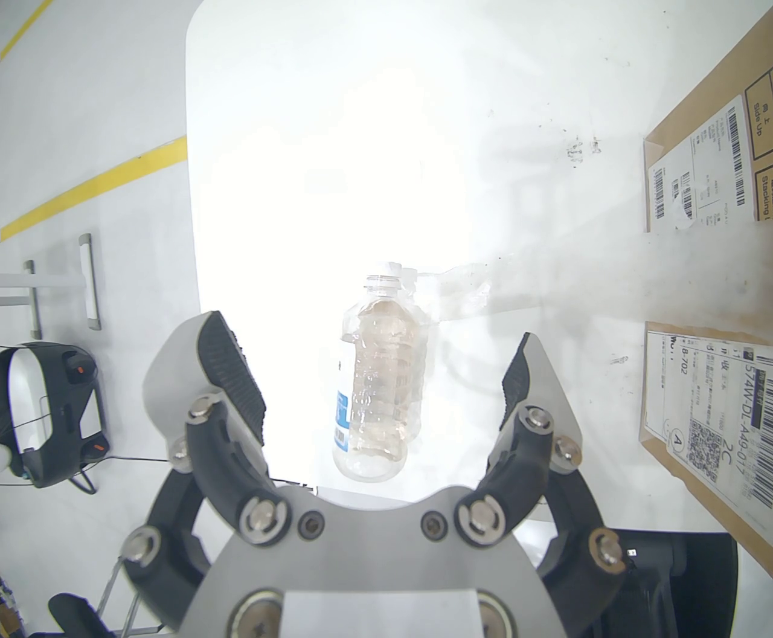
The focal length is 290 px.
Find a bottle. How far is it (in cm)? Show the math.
Position in the image: (379, 328)
Endpoints: (366, 482), (384, 262)
Span in pixels = sqrt((384 - 366)^2 + (482 - 262)^2) = 221 px
True span: about 19.3 cm
Distance = focal length * true span / span in pixels = 290 * 19.3 / 221 = 25.3 cm
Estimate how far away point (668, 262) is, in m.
0.202
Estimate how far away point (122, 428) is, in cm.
138.2
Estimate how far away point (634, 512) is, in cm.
22.4
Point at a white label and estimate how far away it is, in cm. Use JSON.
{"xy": [685, 402], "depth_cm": 16.3}
